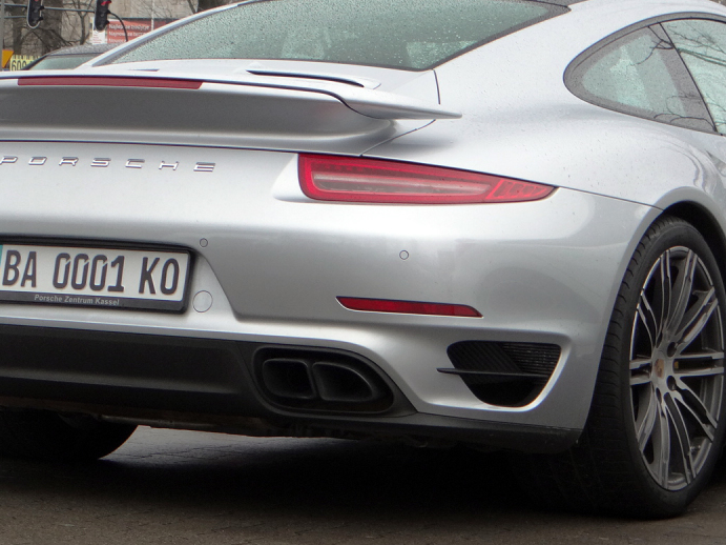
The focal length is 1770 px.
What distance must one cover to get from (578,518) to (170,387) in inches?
43.3

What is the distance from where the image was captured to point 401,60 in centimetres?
439

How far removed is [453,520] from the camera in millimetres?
4356

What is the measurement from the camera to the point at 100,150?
414 centimetres

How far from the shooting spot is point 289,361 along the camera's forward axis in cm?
392

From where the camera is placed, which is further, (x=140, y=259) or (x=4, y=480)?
(x=4, y=480)

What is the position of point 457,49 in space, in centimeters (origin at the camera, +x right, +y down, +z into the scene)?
(23, -55, 439)

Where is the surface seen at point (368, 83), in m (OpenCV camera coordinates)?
(0.01, -0.44, 4.13)

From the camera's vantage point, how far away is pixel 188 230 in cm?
394

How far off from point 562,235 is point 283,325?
66 cm

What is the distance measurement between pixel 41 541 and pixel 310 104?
3.70 feet

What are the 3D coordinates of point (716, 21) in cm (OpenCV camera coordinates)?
(106, -75, 531)

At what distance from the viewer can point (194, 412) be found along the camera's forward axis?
13.4 ft

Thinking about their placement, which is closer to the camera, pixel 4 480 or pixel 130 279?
pixel 130 279

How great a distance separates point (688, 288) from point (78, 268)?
1518 mm

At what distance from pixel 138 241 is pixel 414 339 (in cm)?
67

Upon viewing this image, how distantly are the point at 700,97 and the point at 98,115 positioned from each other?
1.74m

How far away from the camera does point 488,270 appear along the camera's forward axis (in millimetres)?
3853

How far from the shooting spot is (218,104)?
3.97 metres

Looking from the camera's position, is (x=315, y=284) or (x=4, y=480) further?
(x=4, y=480)

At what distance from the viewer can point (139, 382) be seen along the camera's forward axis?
4.04 m
